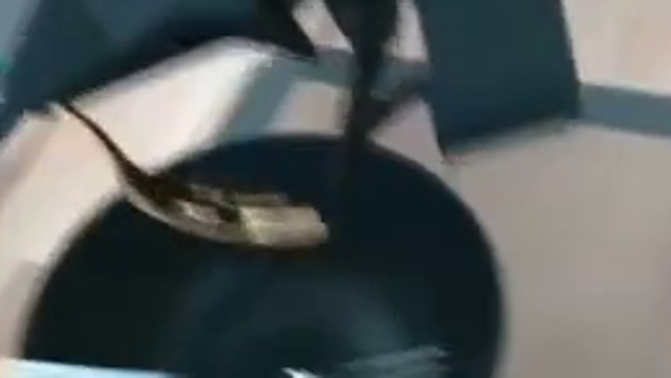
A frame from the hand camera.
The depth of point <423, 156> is 38.9 cm.
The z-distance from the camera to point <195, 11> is 20.9 cm.
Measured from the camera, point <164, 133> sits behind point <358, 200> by 13.0 cm.
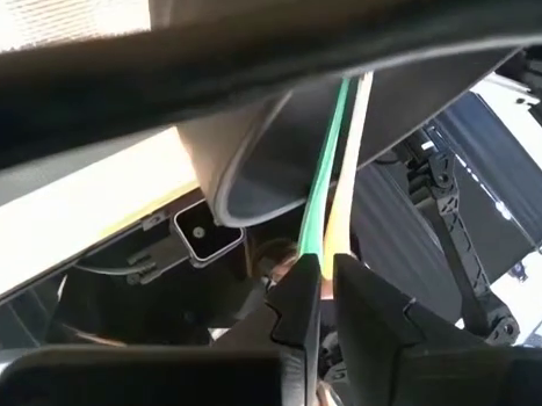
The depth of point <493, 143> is 248.0 cm.
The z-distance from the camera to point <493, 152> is 246.2 cm.
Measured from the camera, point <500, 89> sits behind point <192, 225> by 13.8 cm.
